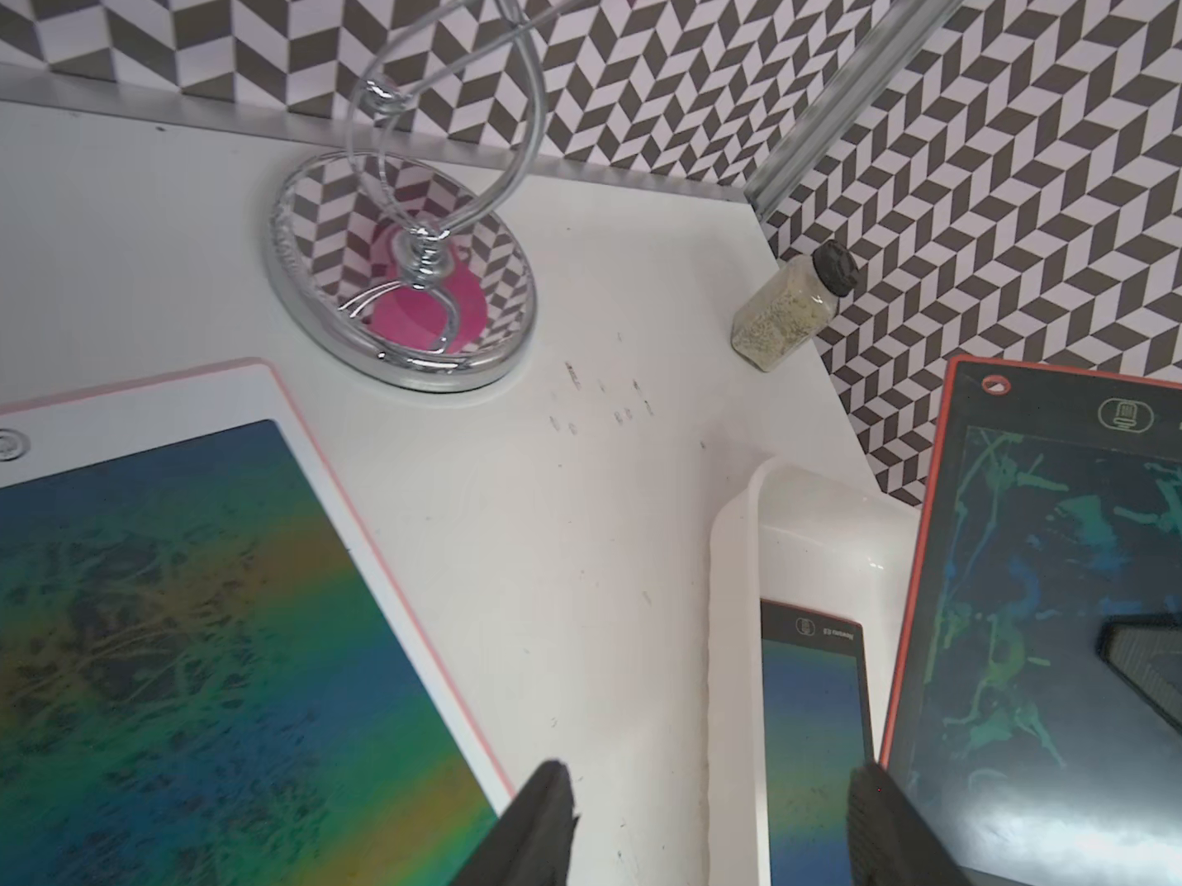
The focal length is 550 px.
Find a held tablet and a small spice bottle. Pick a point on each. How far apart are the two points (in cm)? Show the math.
Held tablet: pixel (1089, 647), depth ≈ 21.6 cm
Small spice bottle: pixel (788, 313), depth ≈ 48.2 cm
Difference across the image ≈ 20.8 cm
Depth difference = 48.2 − 21.6 = 26.6 cm
Straight-line distance = √(difference across the image² + depth difference²) = √(20.8² + 26.6²) = 33.8 cm
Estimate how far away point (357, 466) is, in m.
0.290
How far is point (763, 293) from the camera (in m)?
0.498
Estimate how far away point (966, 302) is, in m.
0.554
